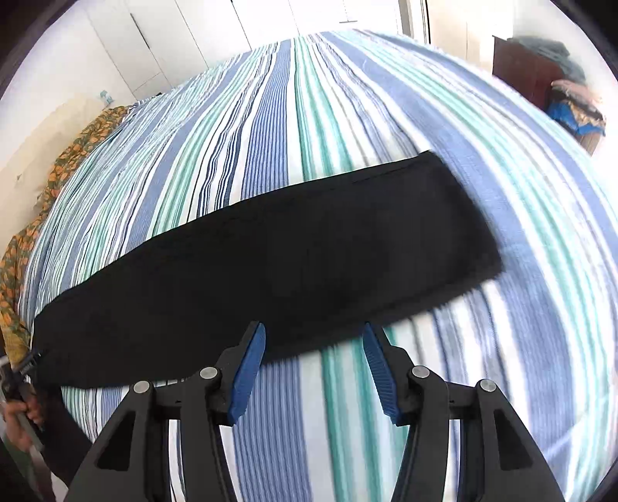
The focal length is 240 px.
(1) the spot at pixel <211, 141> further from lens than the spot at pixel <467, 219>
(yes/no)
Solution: yes
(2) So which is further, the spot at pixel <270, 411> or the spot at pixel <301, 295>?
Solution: the spot at pixel <301, 295>
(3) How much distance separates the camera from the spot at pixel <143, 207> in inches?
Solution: about 12.2 in
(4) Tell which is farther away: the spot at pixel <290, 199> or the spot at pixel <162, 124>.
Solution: the spot at pixel <162, 124>
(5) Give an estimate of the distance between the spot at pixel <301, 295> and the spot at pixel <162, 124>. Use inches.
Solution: about 29.9 in
